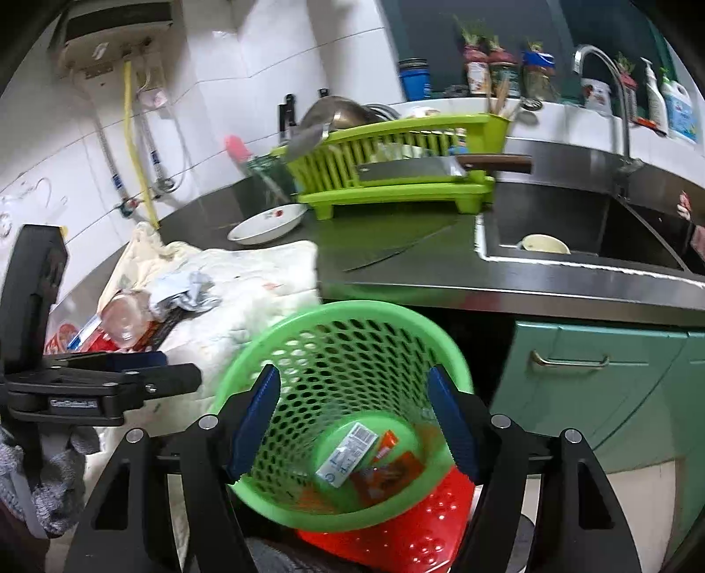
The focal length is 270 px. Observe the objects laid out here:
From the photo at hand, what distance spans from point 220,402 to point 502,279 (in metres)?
0.35

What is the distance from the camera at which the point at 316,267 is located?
399mm

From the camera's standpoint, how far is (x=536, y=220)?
0.58m

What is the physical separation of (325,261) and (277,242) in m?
0.17

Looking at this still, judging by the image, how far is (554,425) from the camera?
358 millimetres

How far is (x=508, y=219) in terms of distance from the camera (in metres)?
0.62

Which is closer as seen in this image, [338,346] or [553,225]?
[338,346]

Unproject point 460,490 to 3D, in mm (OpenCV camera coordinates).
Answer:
(173, 303, 328)

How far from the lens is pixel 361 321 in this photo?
0.35 m

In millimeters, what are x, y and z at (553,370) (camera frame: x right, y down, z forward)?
(284, 98, 295)

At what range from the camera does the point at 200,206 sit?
747mm

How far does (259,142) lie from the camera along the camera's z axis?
757 mm

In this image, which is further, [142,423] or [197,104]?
[197,104]

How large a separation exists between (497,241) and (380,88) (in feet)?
1.85

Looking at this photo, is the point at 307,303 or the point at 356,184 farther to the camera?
the point at 356,184

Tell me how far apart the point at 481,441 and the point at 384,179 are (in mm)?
449

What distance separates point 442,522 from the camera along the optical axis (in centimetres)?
29.2
